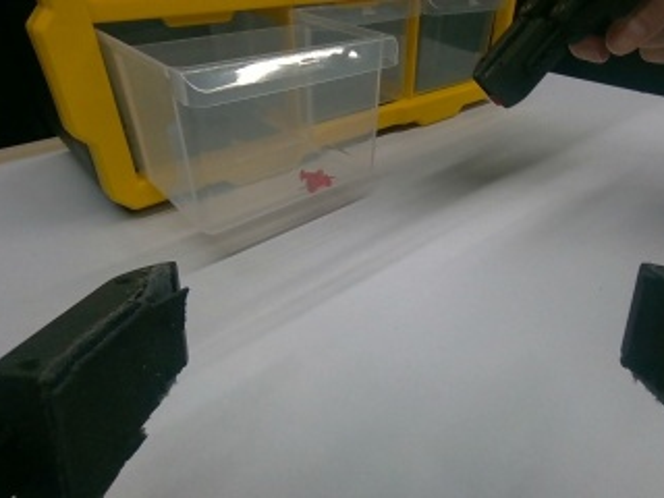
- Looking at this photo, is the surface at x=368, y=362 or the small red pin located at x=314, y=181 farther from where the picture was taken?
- The small red pin located at x=314, y=181.
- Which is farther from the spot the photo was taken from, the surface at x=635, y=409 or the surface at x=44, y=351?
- The surface at x=635, y=409.
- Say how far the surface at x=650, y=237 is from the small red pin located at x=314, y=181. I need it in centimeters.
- 20.8 cm.
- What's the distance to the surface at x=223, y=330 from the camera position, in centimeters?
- 20.9 cm.
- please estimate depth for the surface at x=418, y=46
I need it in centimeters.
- 37.7 cm.
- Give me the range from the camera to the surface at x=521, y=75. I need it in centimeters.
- 22.5 cm.
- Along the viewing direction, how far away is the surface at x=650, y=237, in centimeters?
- 26.2 cm.
